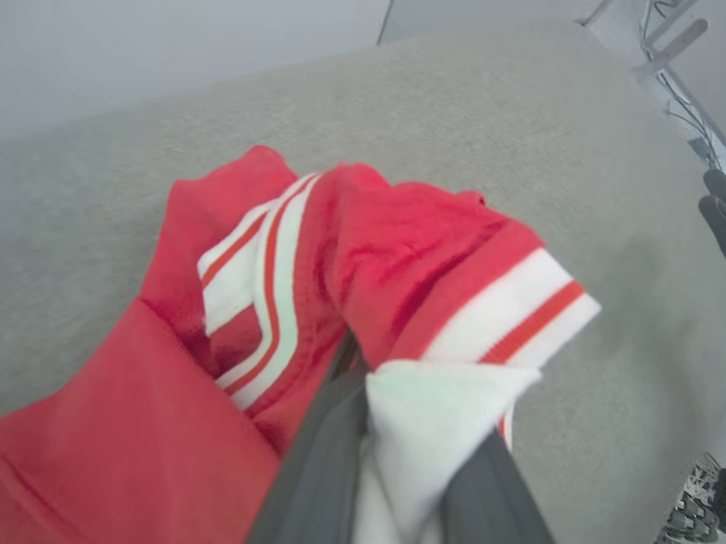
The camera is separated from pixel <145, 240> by 22.6 centimeters.
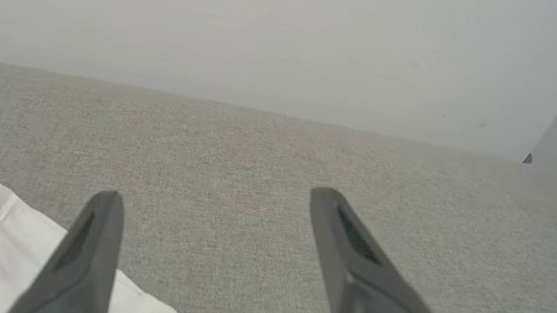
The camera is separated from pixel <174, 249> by 25.5 centimeters.
